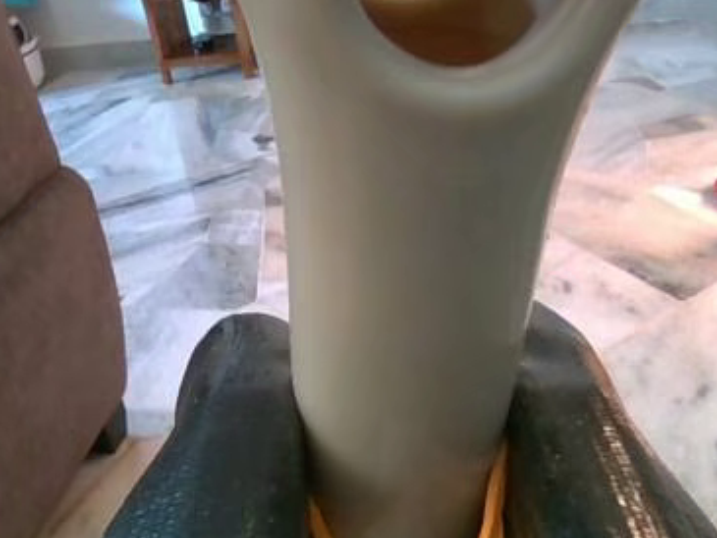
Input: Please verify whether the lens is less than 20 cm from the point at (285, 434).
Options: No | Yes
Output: Yes
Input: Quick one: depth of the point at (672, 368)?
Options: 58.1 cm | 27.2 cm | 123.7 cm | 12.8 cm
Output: 123.7 cm
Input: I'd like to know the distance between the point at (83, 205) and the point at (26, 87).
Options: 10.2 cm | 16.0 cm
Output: 16.0 cm
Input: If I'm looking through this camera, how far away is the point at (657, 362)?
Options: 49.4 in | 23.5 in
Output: 49.4 in
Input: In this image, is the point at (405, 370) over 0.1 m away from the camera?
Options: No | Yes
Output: No
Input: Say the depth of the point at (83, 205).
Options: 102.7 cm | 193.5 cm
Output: 102.7 cm
